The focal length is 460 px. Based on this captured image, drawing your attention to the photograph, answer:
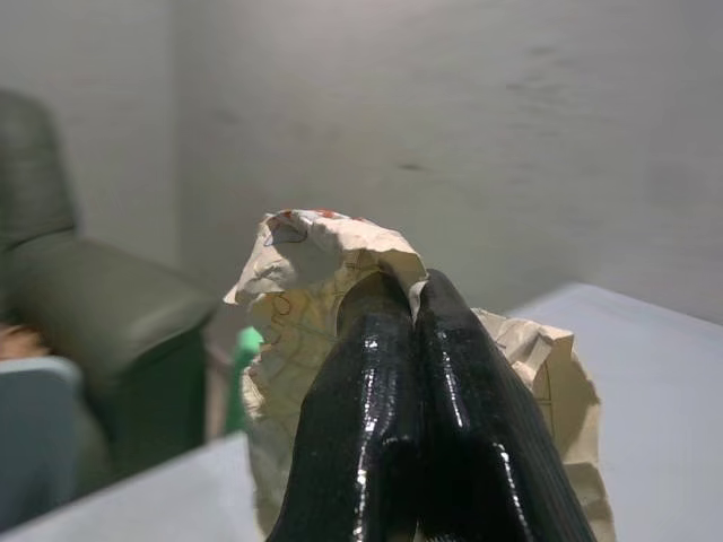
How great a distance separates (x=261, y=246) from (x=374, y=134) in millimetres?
829

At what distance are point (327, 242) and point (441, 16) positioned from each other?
820 millimetres

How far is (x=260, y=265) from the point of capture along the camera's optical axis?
118 mm

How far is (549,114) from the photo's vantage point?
0.752 m

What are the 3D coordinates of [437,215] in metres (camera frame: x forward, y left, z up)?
(0.836, -0.141, 0.091)

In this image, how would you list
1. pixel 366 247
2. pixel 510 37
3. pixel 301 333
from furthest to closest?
pixel 510 37, pixel 301 333, pixel 366 247

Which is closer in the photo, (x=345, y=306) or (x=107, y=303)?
(x=345, y=306)

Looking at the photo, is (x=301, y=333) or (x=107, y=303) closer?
(x=301, y=333)

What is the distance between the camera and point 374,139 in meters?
0.909

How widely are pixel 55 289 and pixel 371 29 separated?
785 millimetres

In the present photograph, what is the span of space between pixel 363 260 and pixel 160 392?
82.3cm

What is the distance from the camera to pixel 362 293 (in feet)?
0.321

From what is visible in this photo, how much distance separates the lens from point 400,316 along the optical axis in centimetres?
7.6

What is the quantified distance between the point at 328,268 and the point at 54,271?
101.1cm

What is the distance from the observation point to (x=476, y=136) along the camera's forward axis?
0.786 meters

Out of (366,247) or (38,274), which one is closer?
(366,247)

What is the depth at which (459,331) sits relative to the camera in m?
0.068

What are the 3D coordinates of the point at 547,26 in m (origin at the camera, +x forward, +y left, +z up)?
(0.742, -0.305, 0.389)

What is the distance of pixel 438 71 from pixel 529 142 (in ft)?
0.666

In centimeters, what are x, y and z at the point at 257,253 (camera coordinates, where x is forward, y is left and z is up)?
(12.1, 2.7, 0.3)

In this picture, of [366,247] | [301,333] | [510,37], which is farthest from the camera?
[510,37]

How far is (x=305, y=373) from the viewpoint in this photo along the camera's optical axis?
12.2cm

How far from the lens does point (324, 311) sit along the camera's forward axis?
115 mm
